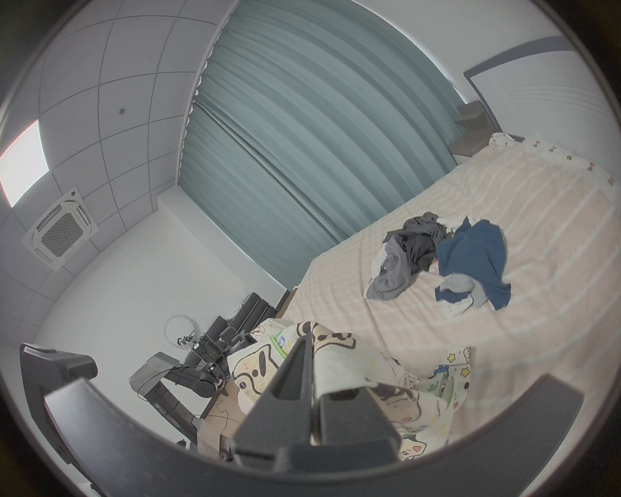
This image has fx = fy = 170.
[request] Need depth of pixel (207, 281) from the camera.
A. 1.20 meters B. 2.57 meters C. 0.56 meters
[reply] B
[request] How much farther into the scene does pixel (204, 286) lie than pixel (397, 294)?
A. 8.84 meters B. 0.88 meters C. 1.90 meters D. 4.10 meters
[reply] C
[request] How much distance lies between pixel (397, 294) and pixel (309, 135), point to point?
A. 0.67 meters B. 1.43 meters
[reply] B
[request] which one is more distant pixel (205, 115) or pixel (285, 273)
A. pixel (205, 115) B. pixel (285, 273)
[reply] B
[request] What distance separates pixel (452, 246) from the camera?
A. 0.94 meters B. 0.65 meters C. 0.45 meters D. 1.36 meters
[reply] C
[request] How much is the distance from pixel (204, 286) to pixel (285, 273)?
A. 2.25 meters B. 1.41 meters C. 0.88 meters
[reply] B
